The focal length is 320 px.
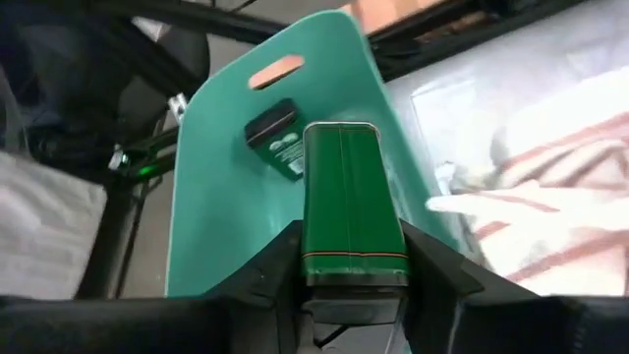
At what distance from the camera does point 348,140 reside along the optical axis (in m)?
0.106

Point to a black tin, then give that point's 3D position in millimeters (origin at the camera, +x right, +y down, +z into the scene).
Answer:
(278, 138), at (-43, -41, 331)

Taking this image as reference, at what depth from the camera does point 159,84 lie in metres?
0.345

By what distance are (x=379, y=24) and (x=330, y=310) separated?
42.7 cm

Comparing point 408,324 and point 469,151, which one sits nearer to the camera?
point 408,324

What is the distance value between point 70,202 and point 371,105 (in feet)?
6.422

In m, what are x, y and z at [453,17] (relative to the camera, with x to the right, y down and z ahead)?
(0.152, -0.182, 0.359)

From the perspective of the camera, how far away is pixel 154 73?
0.334 m

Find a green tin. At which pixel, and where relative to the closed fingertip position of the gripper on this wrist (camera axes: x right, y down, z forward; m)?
(346, 201), offset (-0.003, -0.012, -0.020)

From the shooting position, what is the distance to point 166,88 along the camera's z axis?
0.350m

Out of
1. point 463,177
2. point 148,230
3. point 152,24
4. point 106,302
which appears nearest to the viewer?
point 106,302

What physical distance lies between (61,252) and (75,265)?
93mm

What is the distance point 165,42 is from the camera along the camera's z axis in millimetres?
344

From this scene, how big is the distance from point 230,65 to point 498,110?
26.0 cm

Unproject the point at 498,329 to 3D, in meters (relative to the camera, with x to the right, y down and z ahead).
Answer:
(0.027, 0.023, 0.048)

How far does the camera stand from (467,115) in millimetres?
303

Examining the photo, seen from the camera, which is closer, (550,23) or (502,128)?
(502,128)

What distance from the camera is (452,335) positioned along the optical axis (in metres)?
0.062

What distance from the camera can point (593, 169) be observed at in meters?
0.163
